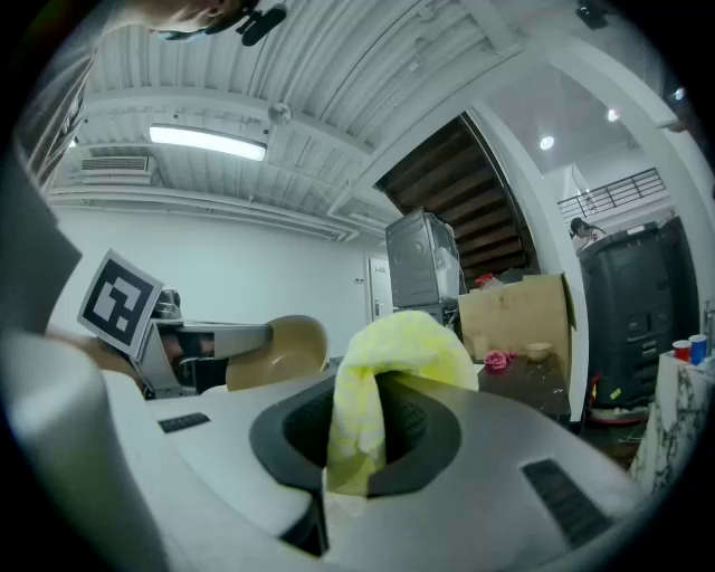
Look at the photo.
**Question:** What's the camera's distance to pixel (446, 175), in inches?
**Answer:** 61.1 in.

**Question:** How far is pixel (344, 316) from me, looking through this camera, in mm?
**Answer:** Around 2838 mm.

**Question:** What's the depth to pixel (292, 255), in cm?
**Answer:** Looks like 253.5 cm.

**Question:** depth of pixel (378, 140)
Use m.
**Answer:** 1.461 m, roughly.

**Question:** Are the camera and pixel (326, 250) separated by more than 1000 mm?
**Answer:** yes

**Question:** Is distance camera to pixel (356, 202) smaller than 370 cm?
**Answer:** yes

